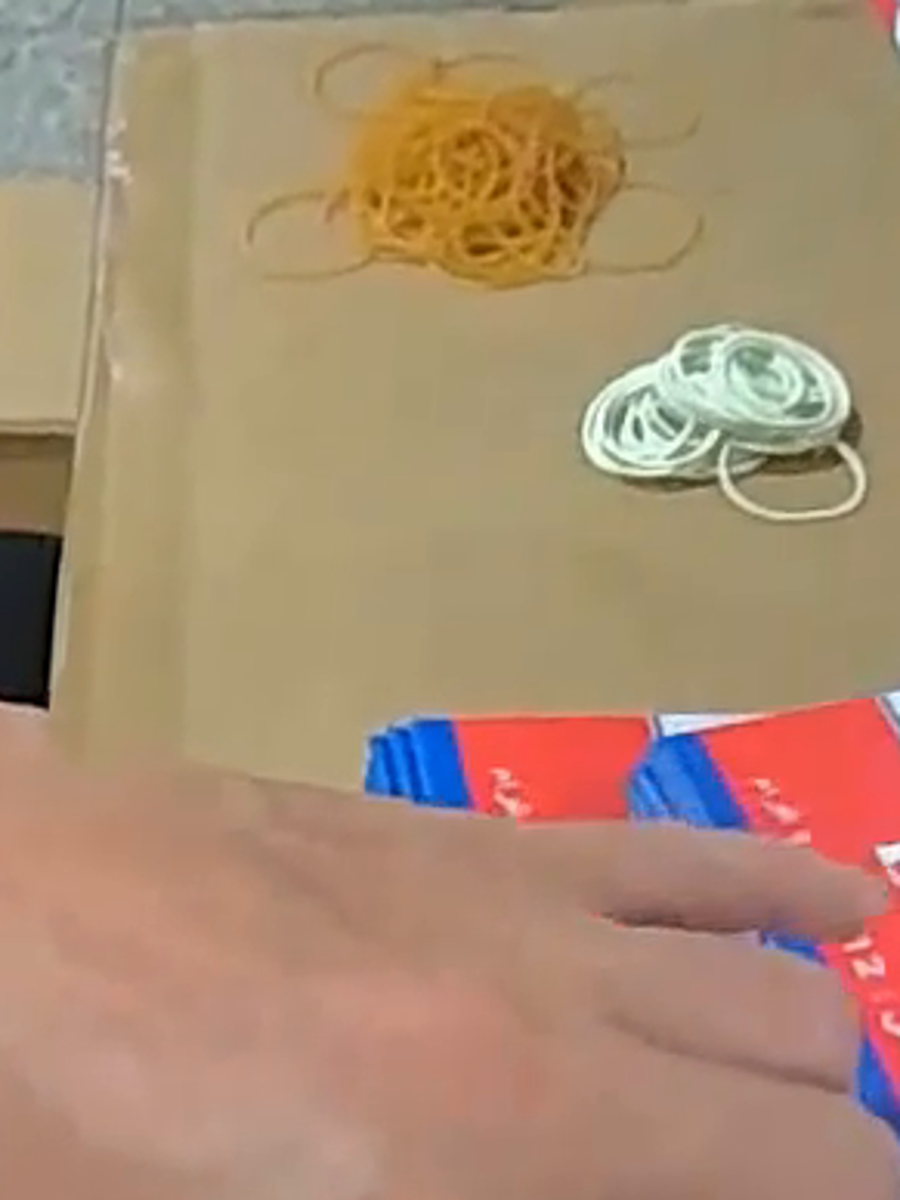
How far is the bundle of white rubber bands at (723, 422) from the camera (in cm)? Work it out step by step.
Endpoints: (581, 413), (868, 494)
Physical size ~ 7.9 cm
Apparent size = sqrt((868 - 581)**2 + (494 - 413)**2) = 298 px
Focal length ~ 1890 px
Distance from the camera = focal length * physical size / apparent size = 1890 * 7.9 / 298 = 50.1 cm
